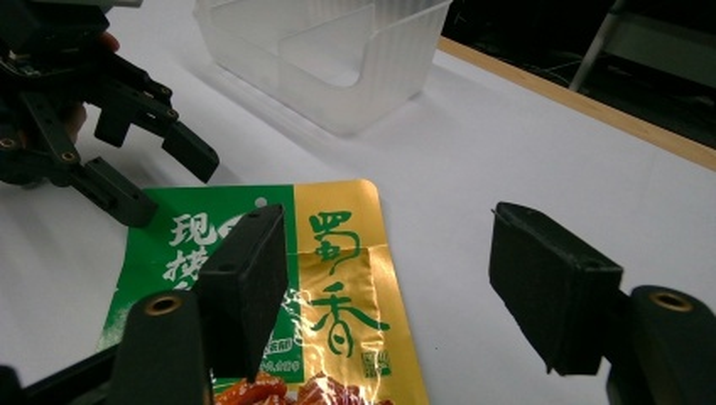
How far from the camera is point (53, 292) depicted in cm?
21.5

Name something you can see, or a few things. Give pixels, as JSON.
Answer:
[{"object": "clear container", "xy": [330, 51]}]

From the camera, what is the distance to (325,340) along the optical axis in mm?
193

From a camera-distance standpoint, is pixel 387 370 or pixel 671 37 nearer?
pixel 387 370

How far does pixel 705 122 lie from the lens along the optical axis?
1538mm

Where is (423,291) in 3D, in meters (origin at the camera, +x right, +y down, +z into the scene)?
(0.040, 0.055, 0.226)

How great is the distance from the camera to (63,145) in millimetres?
199

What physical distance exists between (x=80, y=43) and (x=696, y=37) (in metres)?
1.708

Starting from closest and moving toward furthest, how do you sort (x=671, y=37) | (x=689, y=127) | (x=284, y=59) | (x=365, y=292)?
(x=365, y=292), (x=284, y=59), (x=671, y=37), (x=689, y=127)

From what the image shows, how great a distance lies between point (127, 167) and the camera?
0.287 meters

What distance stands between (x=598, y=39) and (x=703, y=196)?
1.410 m

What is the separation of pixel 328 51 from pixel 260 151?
0.429ft

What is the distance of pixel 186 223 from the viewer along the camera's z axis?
23.6 centimetres

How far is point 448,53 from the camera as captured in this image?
473 mm

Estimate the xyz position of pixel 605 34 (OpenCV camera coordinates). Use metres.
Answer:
(0.936, -0.633, 1.374)

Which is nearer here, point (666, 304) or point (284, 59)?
point (666, 304)

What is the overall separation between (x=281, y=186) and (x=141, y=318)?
20.0 centimetres

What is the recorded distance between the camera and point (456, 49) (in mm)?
487
